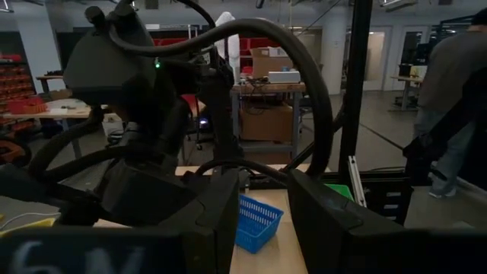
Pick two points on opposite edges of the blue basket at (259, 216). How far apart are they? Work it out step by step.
Real size ~ 11.7 cm
Opposite edges: (244, 248), (261, 203)
Apparent size = sqrt((261 - 244)**2 + (248 - 203)**2) = 48 px
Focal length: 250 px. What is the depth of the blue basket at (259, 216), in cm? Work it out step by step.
Distance = focal length * real size / apparent size = 250 * 11.7 / 48 = 60.9 cm
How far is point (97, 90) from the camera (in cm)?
17.0
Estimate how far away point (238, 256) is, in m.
0.518
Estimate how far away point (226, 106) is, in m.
0.579
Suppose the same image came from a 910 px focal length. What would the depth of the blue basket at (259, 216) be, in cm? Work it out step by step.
Distance = focal length * real size / apparent size = 910 * 11.7 / 48 = 221.8 cm
